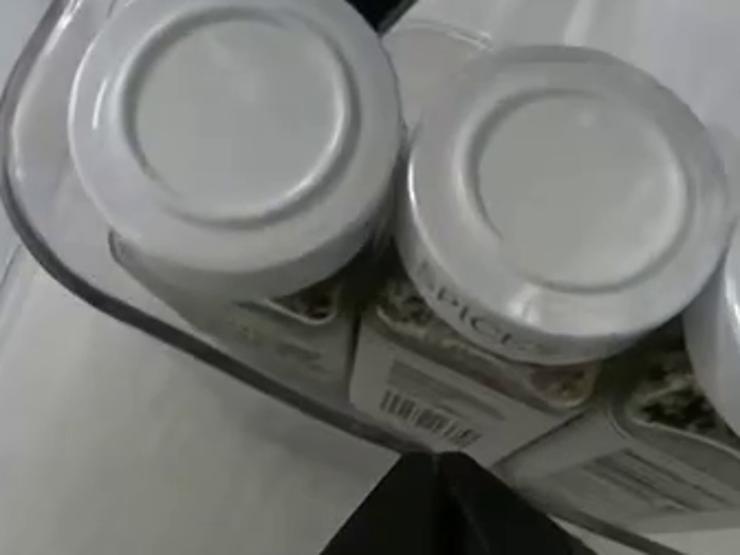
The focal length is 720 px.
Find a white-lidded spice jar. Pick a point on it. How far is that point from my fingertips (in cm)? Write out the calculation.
Where the fingertips would meet: pixel (440, 490), depth ≈ 11.0 cm
White-lidded spice jar: pixel (234, 98), depth ≈ 9.7 cm
Ahead = object depth − fingertip depth = 9.7 − 11.0 = -1.3 cm
Right of the fingertips ≈ -2.9 cm
Down from the fingertips ≈ -5.6 cm
Straight-line distance = √(ahead² + right² + down²) = √((-1.3)² + (-2.9)² + (-5.6)²) = 6.4 cm
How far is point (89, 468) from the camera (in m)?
0.193
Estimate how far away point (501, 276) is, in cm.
9.4
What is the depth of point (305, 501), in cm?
19.5
